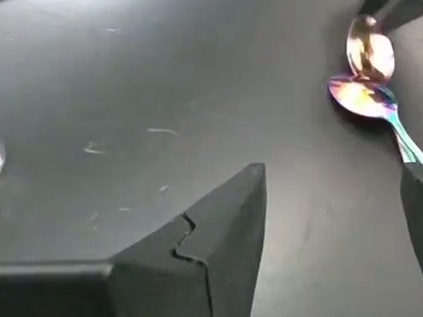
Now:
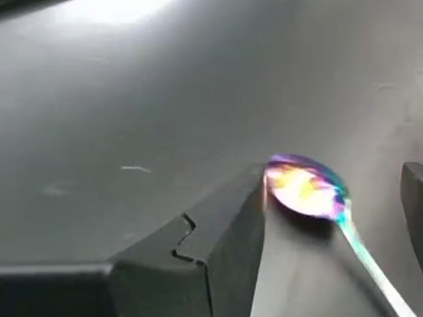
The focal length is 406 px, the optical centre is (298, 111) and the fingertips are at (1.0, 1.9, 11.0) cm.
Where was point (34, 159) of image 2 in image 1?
[72, 123]
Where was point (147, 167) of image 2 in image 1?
[173, 129]
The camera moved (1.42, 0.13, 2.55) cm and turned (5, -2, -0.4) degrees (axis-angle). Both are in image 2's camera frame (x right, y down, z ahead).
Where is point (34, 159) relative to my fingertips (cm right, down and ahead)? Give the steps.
In image 1: (72, 123)
Lens distortion: small
With the camera's turn undone = (72, 123) rotated by (-5, 2, 0.4) degrees = (89, 157)
Shift in x = 89 - 34 = 55 px
Pixels from centre = 89 - 298 = -209 px
Depth = (focal length * move right - pixels from centre * move ahead) / shift = (406 * 1.42 - (-209) * 2.55) / 55 = (576.52 - (-532.95)) / 55 = 1109.47 / 55 = 20.2 cm
Right of the camera ~ -13.3 cm
Down from the camera ~ 2.4 cm
From the fingertips = (right, down, depth) - fingertips = (-13.3, 2.4, 20.2) - (1.0, 1.9, 11.0) = (-14.3, 0.5, 9.2) cm
Would closing now pinch that exact spot? no
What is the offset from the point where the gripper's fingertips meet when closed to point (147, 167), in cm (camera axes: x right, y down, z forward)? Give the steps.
In image 1: (173, 129)
Lens distortion: small
With the camera's turn undone = (173, 129) rotated by (-5, 2, 0.4) degrees = (187, 164)
Shift in x = 187 - 147 = 40 px
Pixels from centre = 187 - 298 = -111 px
Depth = (focal length * move right - pixels from centre * move ahead) / shift = (406 * 1.42 - (-111) * 2.55) / 40 = (576.52 - (-283.05)) / 40 = 859.57 / 40 = 21.5 cm
Right of the camera = (x - centre x) * depth / focal length = (147 - 298) * 21.5 / 406 = -8.0 cm
Down from the camera = (y - centre y) * depth / focal length = (167 - 111) * 21.5 / 406 = 3.0 cm
From the fingertips = (right, down, depth) - fingertips = (-8.0, 3.0, 21.5) - (1.0, 1.9, 11.0) = (-9.0, 1.1, 10.5) cm
Would closing now pinch that exact spot? no
